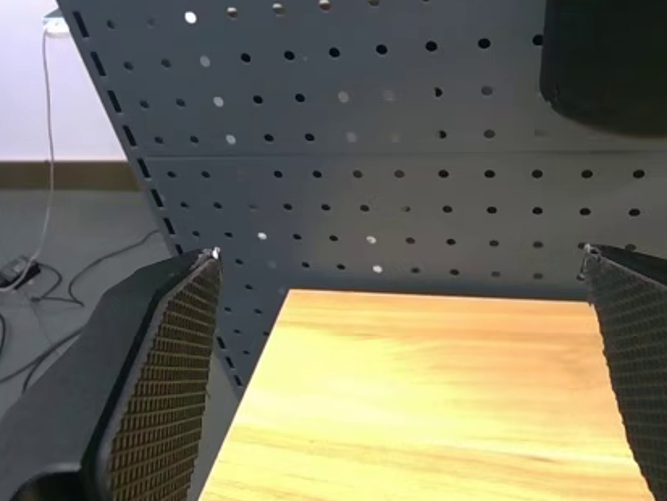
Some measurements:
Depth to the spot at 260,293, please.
46.3 cm from the camera.
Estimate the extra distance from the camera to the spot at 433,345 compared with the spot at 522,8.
Something like 11.4 cm.
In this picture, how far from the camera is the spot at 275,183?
Roughly 38.3 cm from the viewpoint.
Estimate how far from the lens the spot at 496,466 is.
Depth: 31.2 cm.
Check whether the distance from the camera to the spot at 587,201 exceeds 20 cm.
yes
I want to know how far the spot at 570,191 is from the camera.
Roughly 32.3 cm.
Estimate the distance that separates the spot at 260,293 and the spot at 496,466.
About 21.3 cm apart.
